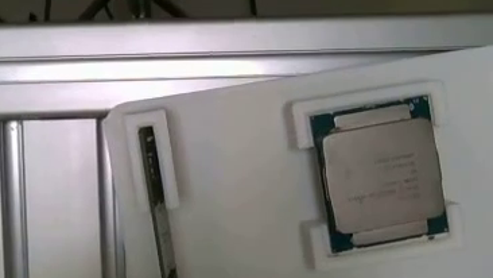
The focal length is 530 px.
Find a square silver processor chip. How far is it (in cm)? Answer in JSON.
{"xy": [383, 176], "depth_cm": 19.5}
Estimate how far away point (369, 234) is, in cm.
19.7
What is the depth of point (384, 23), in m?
0.214
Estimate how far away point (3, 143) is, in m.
0.213
